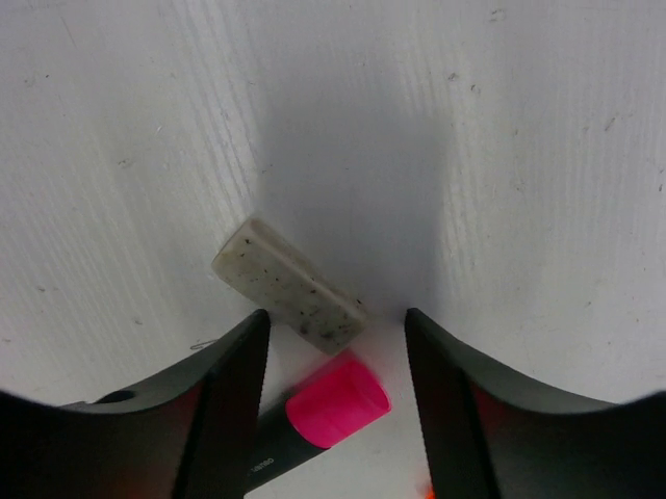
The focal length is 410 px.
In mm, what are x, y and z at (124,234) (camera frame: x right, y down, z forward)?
(-73, -7, 137)

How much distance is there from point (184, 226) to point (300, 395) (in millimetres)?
76

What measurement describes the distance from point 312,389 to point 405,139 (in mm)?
96

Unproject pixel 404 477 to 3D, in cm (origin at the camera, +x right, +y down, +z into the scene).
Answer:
(2.9, 10.3, 18.9)

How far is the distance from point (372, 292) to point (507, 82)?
7.8 centimetres

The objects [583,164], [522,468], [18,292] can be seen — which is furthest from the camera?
[18,292]

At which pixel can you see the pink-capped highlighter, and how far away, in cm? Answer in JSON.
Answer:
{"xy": [335, 408], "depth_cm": 15.0}

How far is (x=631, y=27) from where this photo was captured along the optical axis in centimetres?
10.7

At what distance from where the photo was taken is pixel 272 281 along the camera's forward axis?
138 millimetres

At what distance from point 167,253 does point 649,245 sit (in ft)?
0.533

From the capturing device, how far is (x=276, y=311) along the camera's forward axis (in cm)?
14.5

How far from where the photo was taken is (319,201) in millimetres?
130

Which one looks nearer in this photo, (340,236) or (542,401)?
(542,401)

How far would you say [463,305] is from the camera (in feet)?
0.480

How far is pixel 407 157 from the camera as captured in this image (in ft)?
0.405

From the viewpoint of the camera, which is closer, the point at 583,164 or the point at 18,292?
the point at 583,164

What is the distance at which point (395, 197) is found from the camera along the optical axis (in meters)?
0.129

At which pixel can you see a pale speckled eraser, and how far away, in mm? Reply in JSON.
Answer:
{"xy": [288, 295], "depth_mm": 139}

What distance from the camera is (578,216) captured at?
0.130 m
